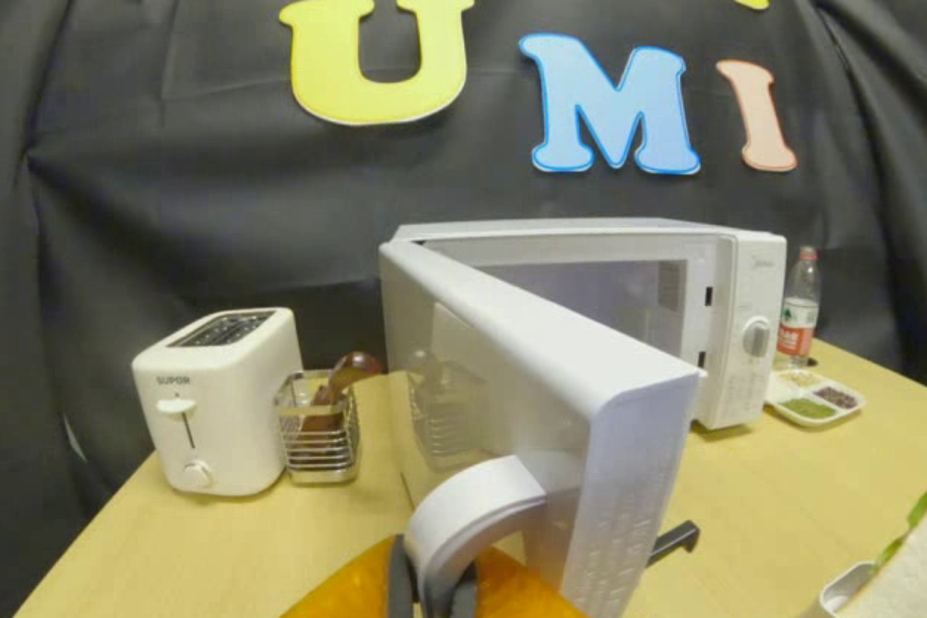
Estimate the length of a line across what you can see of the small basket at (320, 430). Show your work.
Physical span ≈ 8.5 cm
Edges: (280, 433), (359, 421)
Apparent span = √((359 - 280)² + (433 - 421)²) = 80 px
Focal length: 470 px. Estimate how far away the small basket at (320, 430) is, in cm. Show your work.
Depth = focal length · physical span / apparent span = 470 · 8.5 / 80 = 49.9 cm
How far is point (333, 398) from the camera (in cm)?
45.7
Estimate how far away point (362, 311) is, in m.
0.76
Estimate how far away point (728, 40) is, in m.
0.73
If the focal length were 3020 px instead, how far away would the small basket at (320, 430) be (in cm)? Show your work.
Depth = focal length · physical span / apparent span = 3020 · 8.5 / 80 = 320.9 cm
